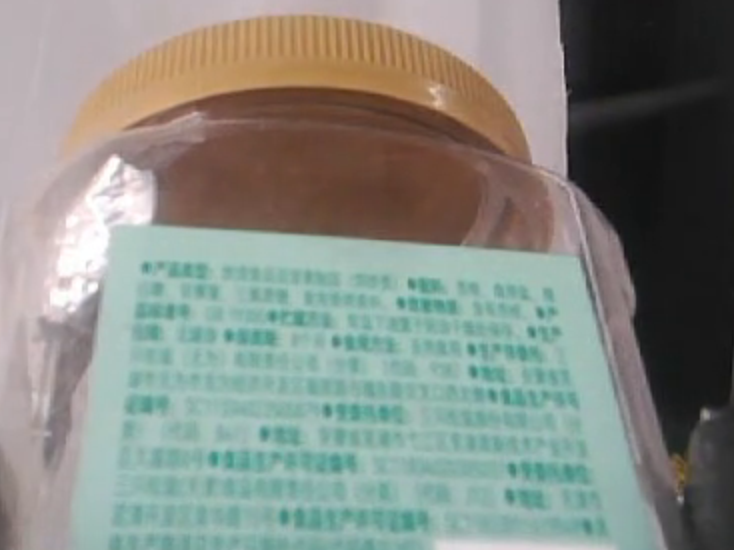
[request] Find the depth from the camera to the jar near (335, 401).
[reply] Approx. 10.4 centimeters.
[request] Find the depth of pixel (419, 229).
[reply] Approx. 11.9 centimeters.
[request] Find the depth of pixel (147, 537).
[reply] Approx. 9.4 centimeters.
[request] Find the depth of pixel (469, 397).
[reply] Approx. 10.8 centimeters.
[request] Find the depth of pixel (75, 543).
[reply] Approx. 9.3 centimeters.
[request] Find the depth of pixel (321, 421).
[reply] Approx. 10.3 centimeters.
